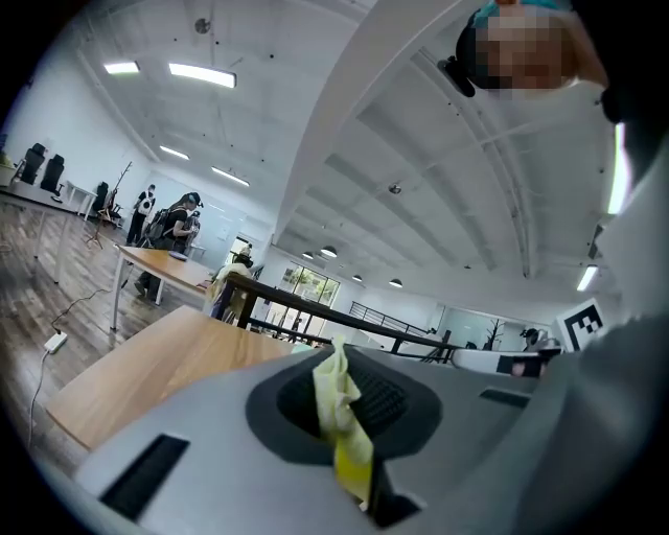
Query: Tell me the distance between the camera and the cloth @ (341, 402). Use feet.
Result: approx. 0.2 feet
Query: How far into the scene is the surface at (337, 153), counting from the camera, in feet?
Result: approx. 8.9 feet
Query: What's the distance from my viewpoint to the surface at (241, 362), in feet?
Result: approx. 1.7 feet
Query: Looking at this photo, would you say the surface at (292, 144) is nearer to the camera than the surface at (319, 160)? Return a boolean.
Result: false
Query: Where along the depth axis is the surface at (461, 215), counting from the camera, in feet?
Result: approx. 8.8 feet
Query: What is the direct line distance between the cloth @ (341, 402) and the surface at (292, 144), in feet?
Result: approx. 12.9 feet
Query: the depth at the surface at (267, 212), in feet?
Result: approx. 15.2 feet
Query: How far is the surface at (461, 152) from me, looking through this camera, in feet?
Result: approx. 5.2 feet
